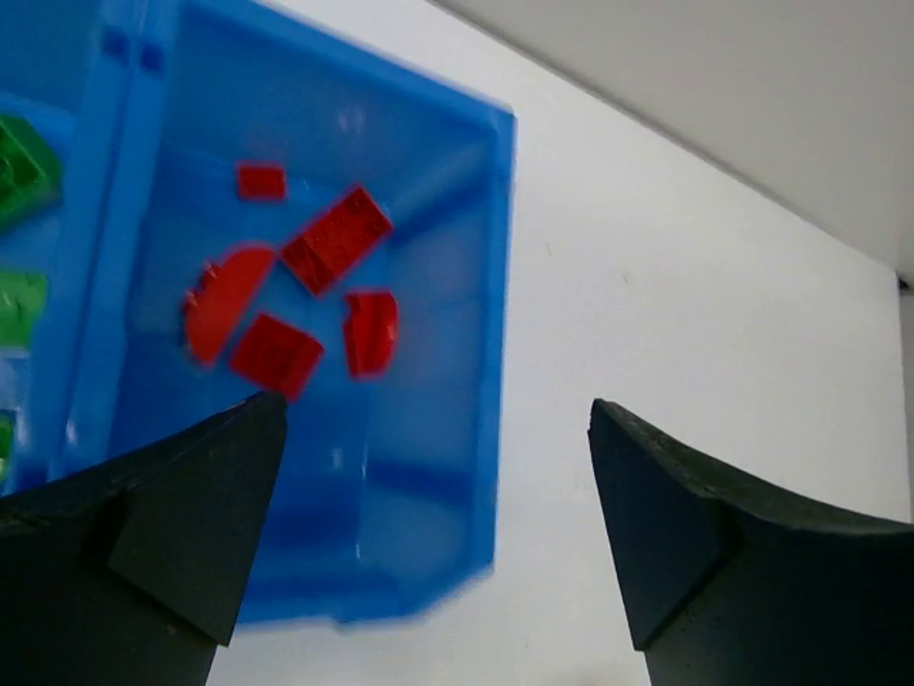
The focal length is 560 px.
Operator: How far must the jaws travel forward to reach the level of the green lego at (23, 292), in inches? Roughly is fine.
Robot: Close to 3 in.
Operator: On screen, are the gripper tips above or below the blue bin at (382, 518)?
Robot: In the image, the gripper tips are above the blue bin at (382, 518).
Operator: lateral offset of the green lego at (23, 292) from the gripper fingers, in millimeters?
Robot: Just about 174 mm to the left.
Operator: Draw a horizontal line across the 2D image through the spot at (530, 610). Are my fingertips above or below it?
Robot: The fingertips appear above the spot at (530, 610) in the 2D image.
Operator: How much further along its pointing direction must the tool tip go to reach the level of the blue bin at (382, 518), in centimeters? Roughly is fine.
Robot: I'd say 4 cm.
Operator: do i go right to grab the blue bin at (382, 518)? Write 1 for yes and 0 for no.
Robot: 0
